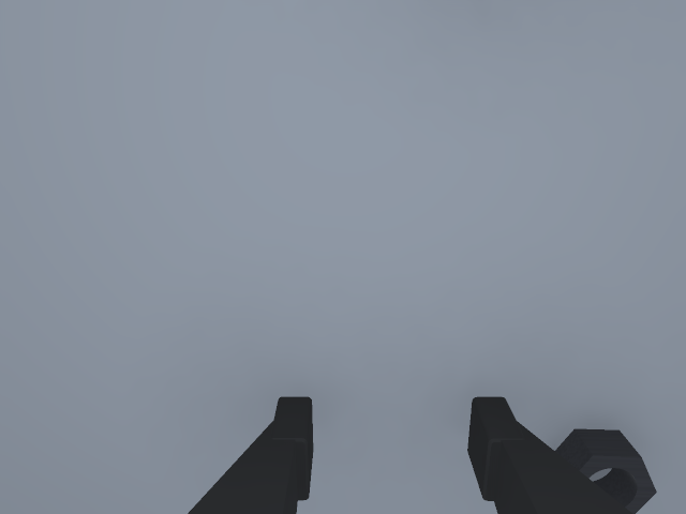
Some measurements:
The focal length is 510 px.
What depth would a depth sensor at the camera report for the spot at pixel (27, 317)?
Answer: about 4.7 inches
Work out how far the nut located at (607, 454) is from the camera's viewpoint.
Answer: about 4.6 inches
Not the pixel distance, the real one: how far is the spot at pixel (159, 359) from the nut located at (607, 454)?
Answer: about 4.2 inches
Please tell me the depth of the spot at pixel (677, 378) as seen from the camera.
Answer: about 4.8 inches
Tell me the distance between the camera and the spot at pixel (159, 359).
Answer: about 4.8 inches
